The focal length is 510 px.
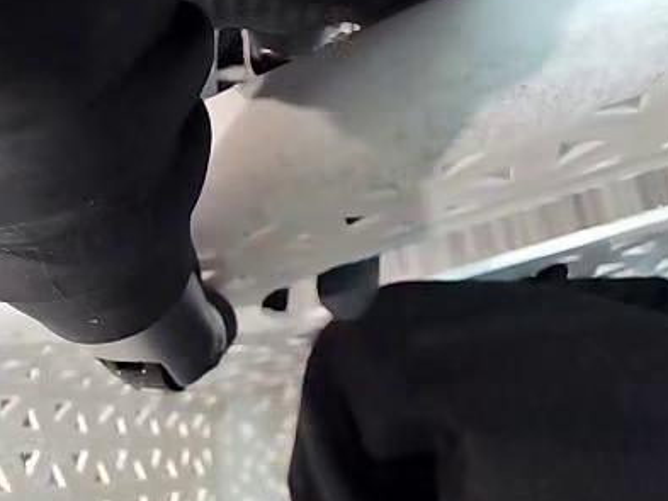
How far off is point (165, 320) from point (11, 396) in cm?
10.0

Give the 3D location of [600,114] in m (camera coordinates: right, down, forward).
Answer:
(0.044, -0.022, 0.091)

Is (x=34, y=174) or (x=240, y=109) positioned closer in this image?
(x=34, y=174)

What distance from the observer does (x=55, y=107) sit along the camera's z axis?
45 millimetres

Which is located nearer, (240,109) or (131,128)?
(131,128)

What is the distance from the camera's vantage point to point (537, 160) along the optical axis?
9.8 centimetres

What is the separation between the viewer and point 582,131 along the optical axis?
93 mm

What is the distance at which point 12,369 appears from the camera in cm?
14.4

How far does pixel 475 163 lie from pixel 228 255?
49 mm

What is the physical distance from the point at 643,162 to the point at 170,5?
0.099m

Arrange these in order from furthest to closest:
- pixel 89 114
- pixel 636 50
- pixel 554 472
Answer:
1. pixel 554 472
2. pixel 636 50
3. pixel 89 114

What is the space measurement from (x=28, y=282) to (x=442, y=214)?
0.077 meters

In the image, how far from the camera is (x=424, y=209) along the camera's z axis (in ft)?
0.339

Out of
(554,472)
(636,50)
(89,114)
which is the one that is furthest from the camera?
(554,472)

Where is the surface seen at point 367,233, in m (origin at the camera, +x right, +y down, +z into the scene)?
(0.007, -0.003, 0.107)

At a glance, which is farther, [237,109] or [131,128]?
[237,109]

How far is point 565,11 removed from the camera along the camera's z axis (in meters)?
0.081

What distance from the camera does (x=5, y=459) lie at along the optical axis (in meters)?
0.141

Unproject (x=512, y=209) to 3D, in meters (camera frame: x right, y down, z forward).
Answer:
(0.038, -0.009, 0.116)

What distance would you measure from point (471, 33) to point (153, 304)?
2.53 inches

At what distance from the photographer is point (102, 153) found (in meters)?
0.051

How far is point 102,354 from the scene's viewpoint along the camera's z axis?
0.080 meters

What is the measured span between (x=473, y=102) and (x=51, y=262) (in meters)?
0.067
